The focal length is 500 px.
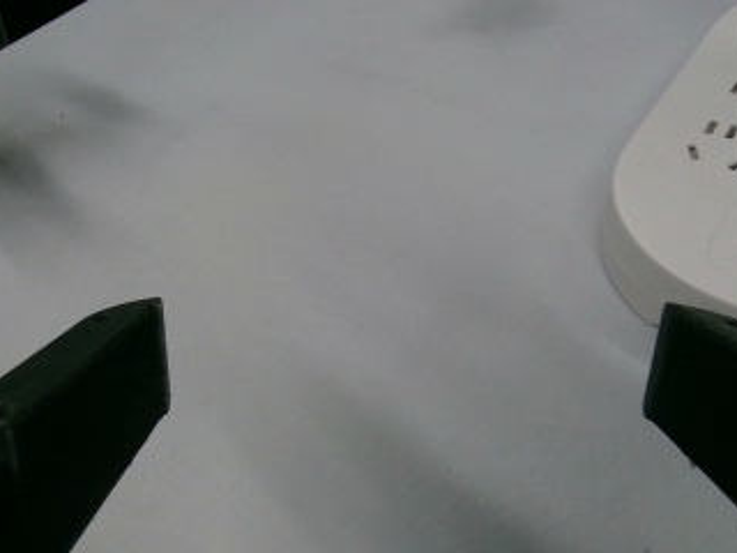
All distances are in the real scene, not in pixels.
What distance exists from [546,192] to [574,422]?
10.0cm

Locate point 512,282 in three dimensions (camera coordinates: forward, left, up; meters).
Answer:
(0.193, -0.055, -0.002)

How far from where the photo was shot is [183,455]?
18.1 cm

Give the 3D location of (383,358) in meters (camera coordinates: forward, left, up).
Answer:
(0.187, -0.005, -0.030)

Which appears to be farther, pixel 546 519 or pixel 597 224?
pixel 597 224

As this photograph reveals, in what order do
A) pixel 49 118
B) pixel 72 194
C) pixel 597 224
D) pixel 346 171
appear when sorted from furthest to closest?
pixel 49 118 > pixel 72 194 > pixel 346 171 > pixel 597 224

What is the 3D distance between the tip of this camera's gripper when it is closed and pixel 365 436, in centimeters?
7.5

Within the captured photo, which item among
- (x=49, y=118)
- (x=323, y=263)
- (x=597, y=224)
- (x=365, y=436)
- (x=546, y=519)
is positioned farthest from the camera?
(x=49, y=118)

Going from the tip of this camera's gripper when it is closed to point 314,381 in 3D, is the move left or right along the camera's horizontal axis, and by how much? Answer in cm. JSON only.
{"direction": "left", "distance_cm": 2.6}

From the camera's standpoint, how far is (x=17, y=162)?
337mm

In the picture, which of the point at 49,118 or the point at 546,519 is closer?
the point at 546,519

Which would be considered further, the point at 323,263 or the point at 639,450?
the point at 323,263

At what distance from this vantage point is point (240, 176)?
27.0 cm

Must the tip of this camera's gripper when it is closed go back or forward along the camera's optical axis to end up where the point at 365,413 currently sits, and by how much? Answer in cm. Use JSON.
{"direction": "forward", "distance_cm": 6.3}

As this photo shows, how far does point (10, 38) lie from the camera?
0.505 meters

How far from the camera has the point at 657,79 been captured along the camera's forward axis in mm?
242

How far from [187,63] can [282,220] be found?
0.202 meters

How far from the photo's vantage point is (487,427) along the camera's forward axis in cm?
16.3

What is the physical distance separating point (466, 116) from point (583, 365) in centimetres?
14.4

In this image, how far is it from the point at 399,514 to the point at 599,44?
0.253 metres

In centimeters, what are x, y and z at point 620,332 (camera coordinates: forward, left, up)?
(17.2, -8.5, -1.9)

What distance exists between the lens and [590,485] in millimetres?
147

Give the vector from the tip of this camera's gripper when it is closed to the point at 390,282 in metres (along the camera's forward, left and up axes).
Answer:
(0.094, -0.003, 0.004)

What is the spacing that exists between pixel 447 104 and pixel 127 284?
18.7 cm

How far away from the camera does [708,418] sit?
0.082 metres

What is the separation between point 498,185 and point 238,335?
0.130 meters

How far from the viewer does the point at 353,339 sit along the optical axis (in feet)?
0.636
